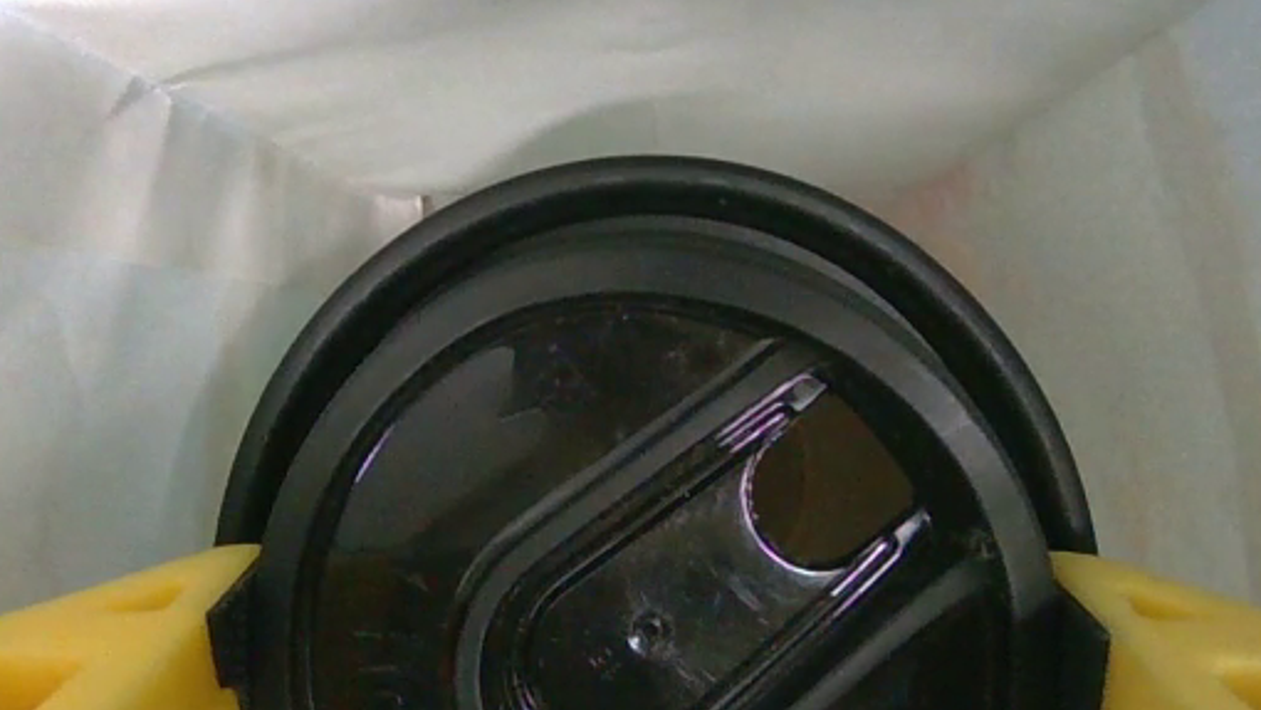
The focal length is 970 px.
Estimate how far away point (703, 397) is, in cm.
8.3
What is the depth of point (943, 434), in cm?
7.9
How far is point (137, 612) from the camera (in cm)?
7.8
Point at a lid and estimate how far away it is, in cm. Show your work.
Location: (653, 550)
Opposite edges: (226, 520), (1042, 520)
Size in pixels = 1042 - 226 = 816 px
Physical size ≈ 7.2 cm
Distance from the camera = focal length × physical size / size in pixels = 970 × 7.2 / 816 = 8.6 cm
